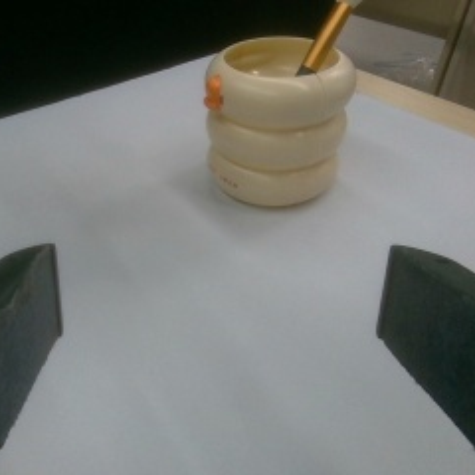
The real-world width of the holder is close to 97 mm.
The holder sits 276 mm from the camera.
